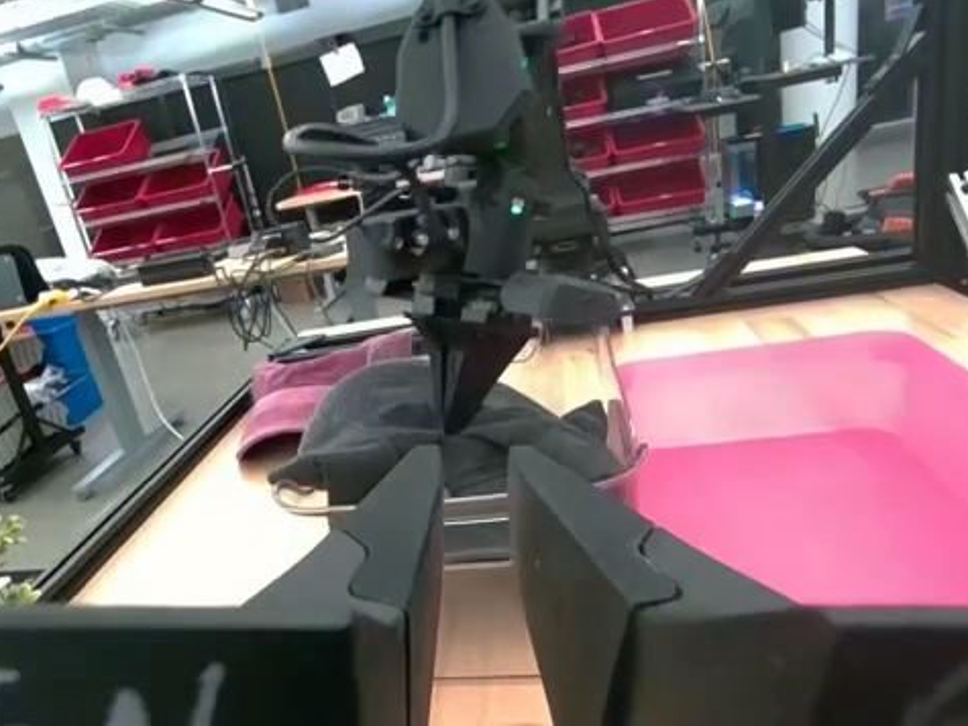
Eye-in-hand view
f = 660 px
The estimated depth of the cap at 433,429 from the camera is 16.3 inches.
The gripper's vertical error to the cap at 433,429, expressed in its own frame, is 4.9 inches down.
